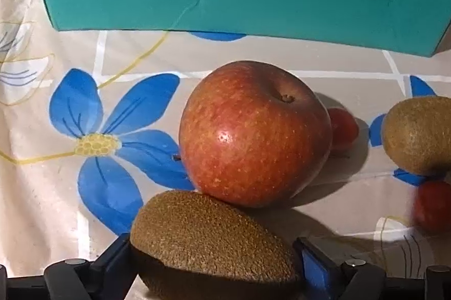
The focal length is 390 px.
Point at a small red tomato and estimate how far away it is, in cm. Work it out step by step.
Location: (344, 129)
Edge pixels: (342, 106), (346, 152)
Apparent span = sqrt((346 - 342)^2 + (152 - 106)^2) = 46 px
Real span: about 2.4 cm
Distance from the camera = focal length * real span / apparent span = 390 * 2.4 / 46 = 20.3 cm
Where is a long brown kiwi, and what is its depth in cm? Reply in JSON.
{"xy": [213, 252], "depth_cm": 12.1}
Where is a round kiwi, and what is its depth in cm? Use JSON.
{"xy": [431, 134], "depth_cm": 17.4}
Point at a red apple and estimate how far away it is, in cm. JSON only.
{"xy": [254, 134], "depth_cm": 14.0}
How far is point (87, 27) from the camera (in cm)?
24.4
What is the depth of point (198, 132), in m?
0.148
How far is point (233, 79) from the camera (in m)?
0.153
